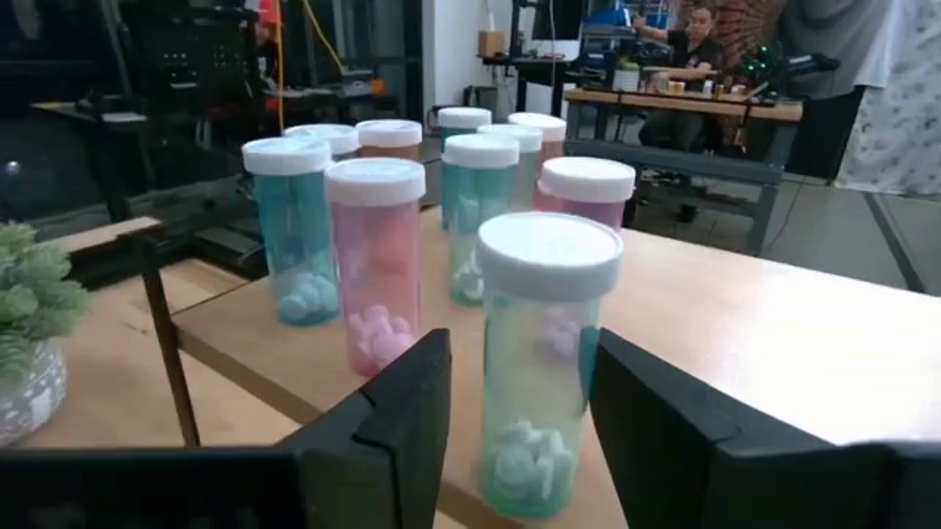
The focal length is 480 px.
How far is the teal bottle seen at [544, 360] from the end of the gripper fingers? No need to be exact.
Roughly 0.02 metres.
